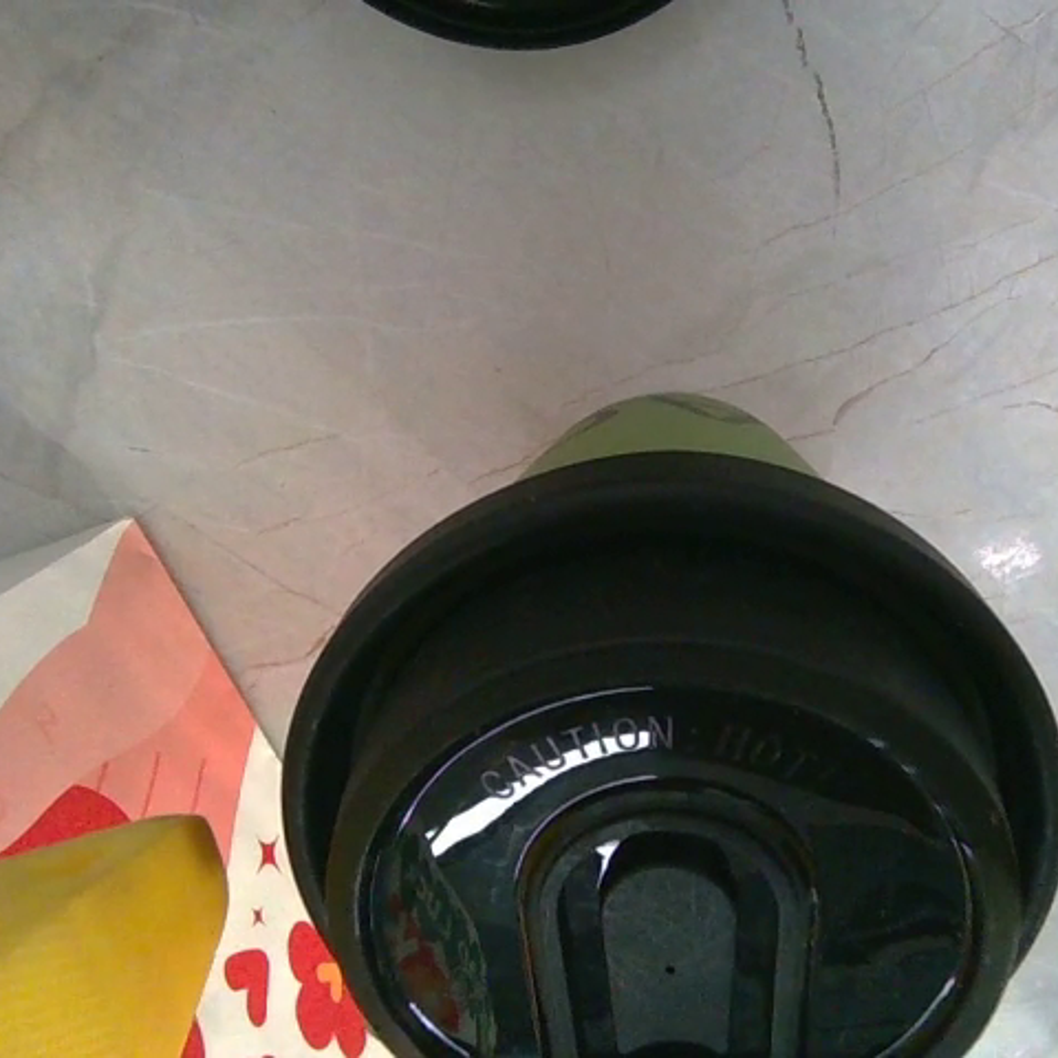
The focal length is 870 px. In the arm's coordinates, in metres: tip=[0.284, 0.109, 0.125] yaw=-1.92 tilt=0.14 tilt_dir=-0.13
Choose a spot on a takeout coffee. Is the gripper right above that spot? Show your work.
Takeout coffee: at (682, 750)
Spot straight below the gripper: (649, 858)
Gap right in the image ≈ 0.003 m
Gap up in the image ≈ 0.020 m
Image right, in the arm's axes = (cos(yaw), sin(yaw)) = (cos(-1.92), sin(-1.92)) = (-0.342, -0.940)
Image up, in the arm's axes = (-sin(yaw), cos(yaw)) = (0.940, -0.342)
Move = gap right × image right + gap up × image up = 0.003 × (-0.342, -0.940) + 0.020 × (0.940, -0.342) = (0.018, -0.010) m
Target = tip + move = (0.284, 0.109) + (0.018, -0.010) = (0.302, 0.099) m
Length of the move = √(0.018² + (-0.010)²) = 0.021 m
Lined up (within 0.02 m)? 0.021 ≥ 0.02, so no
